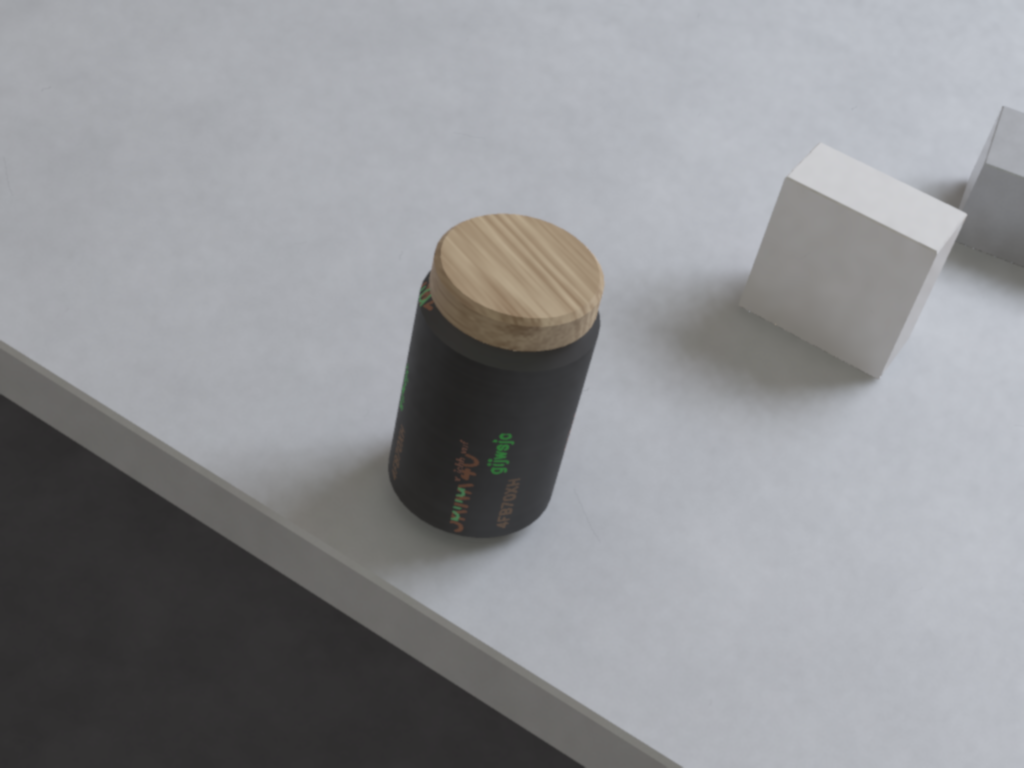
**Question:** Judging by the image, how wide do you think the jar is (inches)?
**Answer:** approx. 2.5 inches

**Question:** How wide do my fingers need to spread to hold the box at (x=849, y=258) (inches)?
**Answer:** approx. 3.0 inches

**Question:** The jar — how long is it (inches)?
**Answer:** approx. 4.8 inches

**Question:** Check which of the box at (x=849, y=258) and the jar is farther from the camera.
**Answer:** the box

